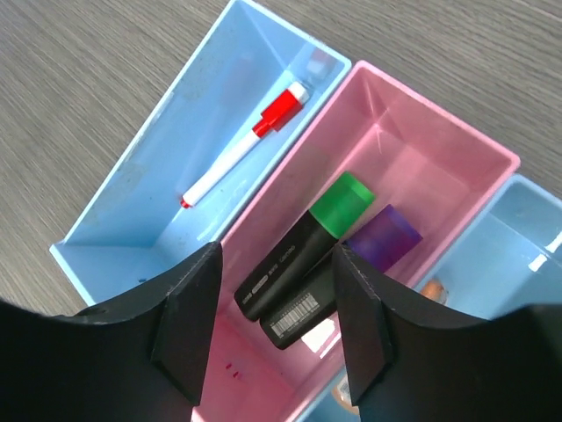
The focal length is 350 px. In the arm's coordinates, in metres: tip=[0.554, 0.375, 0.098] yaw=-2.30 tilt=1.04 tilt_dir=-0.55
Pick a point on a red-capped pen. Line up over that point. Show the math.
Red-capped pen: at (247, 144)
Spot straight below the gripper: (303, 254)
Gap right in the picture ≈ -0.038 m
Gap up in the picture ≈ 0.072 m
Picture right, in the arm's axes = (cos(yaw), sin(yaw)) = (cos(-2.30), sin(-2.30)) = (-0.666, -0.746)
Picture up, in the arm's axes = (-sin(yaw), cos(yaw)) = (0.746, -0.666)
Move = gap right × picture right + gap up × picture up = -0.038 × (-0.666, -0.746) + 0.072 × (0.746, -0.666) = (0.079, -0.020) m
Goal = tip + move = (0.554, 0.375) + (0.079, -0.020) = (0.633, 0.355) m
Length of the move = √(0.079² + (-0.020)²) = 0.081 m
Already lined up (within 0.02 m)? 0.081 ≥ 0.02, so no
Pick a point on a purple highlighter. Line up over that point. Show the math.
Purple highlighter: at (386, 238)
Spot straight below the gripper: (303, 254)
Gap right in the picture ≈ 0.046 m
Gap up in the picture ≈ 0.008 m
Picture right, in the arm's axes = (cos(yaw), sin(yaw)) = (cos(-2.30), sin(-2.30)) = (-0.666, -0.746)
Picture up, in the arm's axes = (-sin(yaw), cos(yaw)) = (0.746, -0.666)
Move = gap right × picture right + gap up × picture up = 0.046 × (-0.666, -0.746) + 0.008 × (0.746, -0.666) = (-0.025, -0.040) m
Goal = tip + move = (0.554, 0.375) + (-0.025, -0.040) = (0.529, 0.335) m
Length of the move = √((-0.025)² + (-0.040)²) = 0.047 m
Already lined up (within 0.02 m)? 0.047 ≥ 0.02, so no
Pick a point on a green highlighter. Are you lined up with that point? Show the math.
Green highlighter: at (307, 243)
Spot straight below the gripper: (303, 254)
Gap right in the picture ≈ 0.002 m
Gap up in the picture ≈ 0.006 m
Picture right, in the arm's axes = (cos(yaw), sin(yaw)) = (cos(-2.30), sin(-2.30)) = (-0.666, -0.746)
Picture up, in the arm's axes = (-sin(yaw), cos(yaw)) = (0.746, -0.666)
Move = gap right × picture right + gap up × picture up = 0.002 × (-0.666, -0.746) + 0.006 × (0.746, -0.666) = (0.003, -0.005) m
Goal = tip + move = (0.554, 0.375) + (0.003, -0.005) = (0.557, 0.370) m
Length of the move = √(0.003² + (-0.005)²) = 0.006 m
Lined up (within 0.02 m)? 0.006 < 0.02, so yes
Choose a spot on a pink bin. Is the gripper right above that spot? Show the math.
Pink bin: at (439, 140)
Spot straight below the gripper: (303, 254)
Gap right in the picture ≈ 0.072 m
Gap up in the picture ≈ 0.051 m
Picture right, in the arm's axes = (cos(yaw), sin(yaw)) = (cos(-2.30), sin(-2.30)) = (-0.666, -0.746)
Picture up, in the arm's axes = (-sin(yaw), cos(yaw)) = (0.746, -0.666)
Move = gap right × picture right + gap up × picture up = 0.072 × (-0.666, -0.746) + 0.051 × (0.746, -0.666) = (-0.010, -0.088) m
Goal = tip + move = (0.554, 0.375) + (-0.010, -0.088) = (0.544, 0.287) m
Length of the move = √((-0.010)² + (-0.088)²) = 0.089 m
Lined up (within 0.02 m)? 0.089 ≥ 0.02, so no
